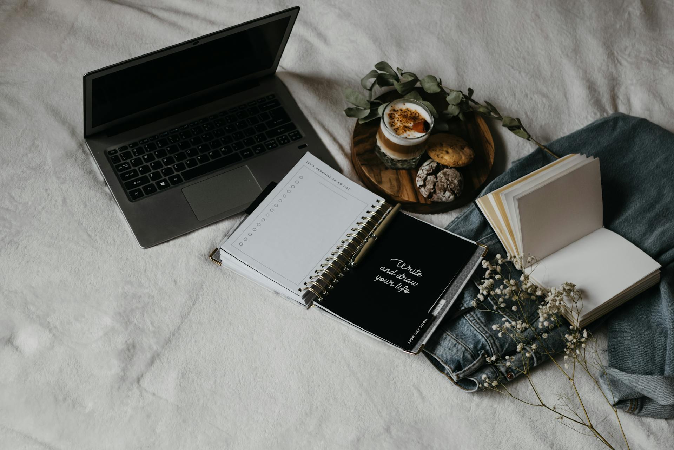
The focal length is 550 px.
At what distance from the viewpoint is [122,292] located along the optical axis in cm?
82

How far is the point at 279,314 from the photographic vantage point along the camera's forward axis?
839 mm

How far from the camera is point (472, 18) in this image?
113 cm

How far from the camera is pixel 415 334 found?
808mm

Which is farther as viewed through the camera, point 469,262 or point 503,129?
point 503,129

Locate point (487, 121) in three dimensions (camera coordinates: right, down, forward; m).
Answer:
(0.28, -0.20, 1.03)

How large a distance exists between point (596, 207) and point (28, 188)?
0.91 m

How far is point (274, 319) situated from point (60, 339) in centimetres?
31

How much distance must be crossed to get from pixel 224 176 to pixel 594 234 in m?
0.62

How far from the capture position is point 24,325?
786 mm

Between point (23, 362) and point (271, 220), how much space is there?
0.41 metres

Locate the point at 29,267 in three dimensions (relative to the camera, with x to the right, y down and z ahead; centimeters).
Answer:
(-46, 6, 82)

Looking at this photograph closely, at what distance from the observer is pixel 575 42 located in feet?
3.71

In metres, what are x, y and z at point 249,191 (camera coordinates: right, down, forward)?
(-0.15, -0.06, 0.90)

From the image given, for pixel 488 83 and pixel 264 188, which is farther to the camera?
pixel 488 83

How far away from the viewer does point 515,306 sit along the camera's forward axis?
82 centimetres

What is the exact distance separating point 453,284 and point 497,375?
149 millimetres

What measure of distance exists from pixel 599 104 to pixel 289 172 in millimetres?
642

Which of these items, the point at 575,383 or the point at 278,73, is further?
the point at 278,73

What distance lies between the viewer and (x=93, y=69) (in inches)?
38.2

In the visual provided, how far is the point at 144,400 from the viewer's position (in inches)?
30.3
